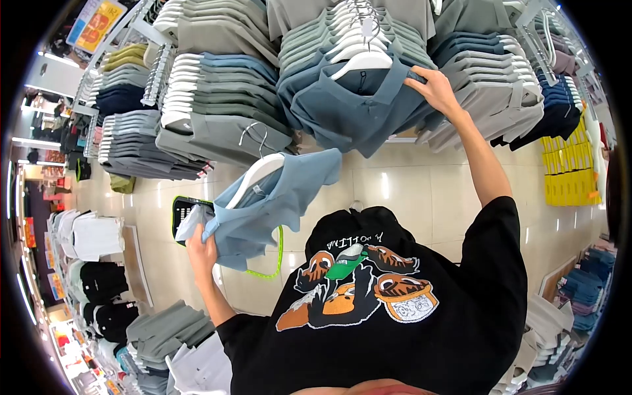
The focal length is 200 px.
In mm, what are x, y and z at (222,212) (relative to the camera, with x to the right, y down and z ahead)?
(-179, 30, 372)

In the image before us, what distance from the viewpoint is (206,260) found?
0.382 meters

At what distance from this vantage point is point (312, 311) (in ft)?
0.891

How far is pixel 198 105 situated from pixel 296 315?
550 millimetres

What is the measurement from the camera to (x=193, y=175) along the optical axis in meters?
1.116

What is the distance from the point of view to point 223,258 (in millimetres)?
477

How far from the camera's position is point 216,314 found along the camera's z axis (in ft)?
1.242

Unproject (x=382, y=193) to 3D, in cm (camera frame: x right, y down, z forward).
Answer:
(49.2, -2.5, 139.7)

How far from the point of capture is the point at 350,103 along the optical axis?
45.5cm

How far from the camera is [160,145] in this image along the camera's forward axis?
561 mm

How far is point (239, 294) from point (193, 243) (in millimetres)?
1452

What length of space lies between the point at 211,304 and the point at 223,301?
35 millimetres

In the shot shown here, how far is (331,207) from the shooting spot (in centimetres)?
145.2

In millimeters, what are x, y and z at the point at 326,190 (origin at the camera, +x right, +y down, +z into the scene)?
(99, -47, 1558)

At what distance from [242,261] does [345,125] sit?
53.9 cm

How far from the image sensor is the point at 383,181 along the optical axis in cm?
140.5

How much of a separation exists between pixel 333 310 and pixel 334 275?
10.4 centimetres
